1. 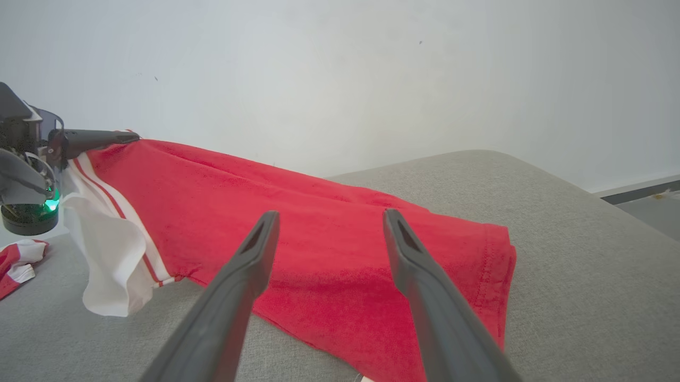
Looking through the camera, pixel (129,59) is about 20.9 inches away.
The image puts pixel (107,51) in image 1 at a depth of 20.5 inches.
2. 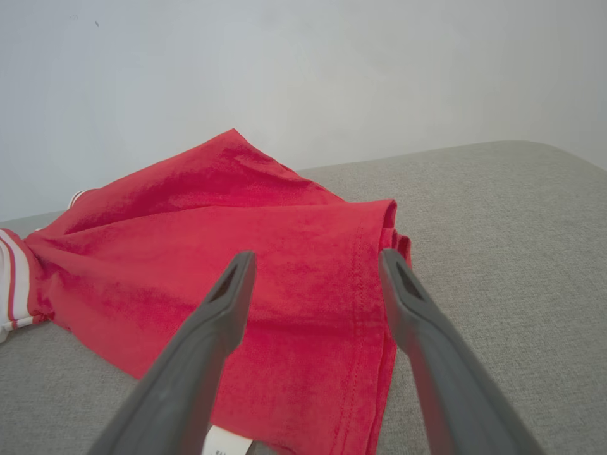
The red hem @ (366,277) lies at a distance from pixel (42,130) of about 28.9 inches.
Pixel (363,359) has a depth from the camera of 7.0 inches.
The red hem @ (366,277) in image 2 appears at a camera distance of 7.1 inches.
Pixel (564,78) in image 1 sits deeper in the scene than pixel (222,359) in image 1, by 20.2 inches.
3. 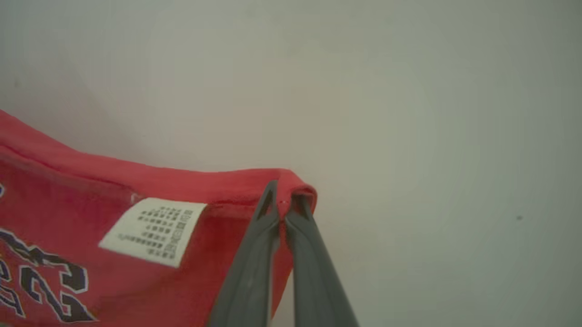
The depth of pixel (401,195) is 9.9 inches.
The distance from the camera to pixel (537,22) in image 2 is 18.8 inches.
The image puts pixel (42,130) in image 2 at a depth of 24.8 inches.
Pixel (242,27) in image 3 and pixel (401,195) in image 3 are 9.9 inches apart.
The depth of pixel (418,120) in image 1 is 24.3 inches.
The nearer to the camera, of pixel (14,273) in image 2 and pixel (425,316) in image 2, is pixel (425,316) in image 2.
